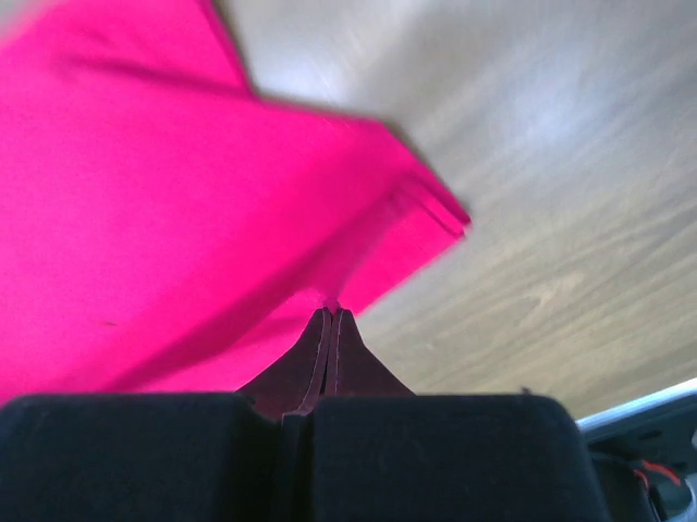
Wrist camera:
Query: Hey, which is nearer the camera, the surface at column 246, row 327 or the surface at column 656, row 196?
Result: The surface at column 656, row 196.
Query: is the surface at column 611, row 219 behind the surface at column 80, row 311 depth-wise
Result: No.
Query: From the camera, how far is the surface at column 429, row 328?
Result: Roughly 12.0 inches.
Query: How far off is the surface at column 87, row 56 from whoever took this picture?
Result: Roughly 9.6 inches.
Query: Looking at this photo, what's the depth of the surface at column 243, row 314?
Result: Roughly 12.9 inches.
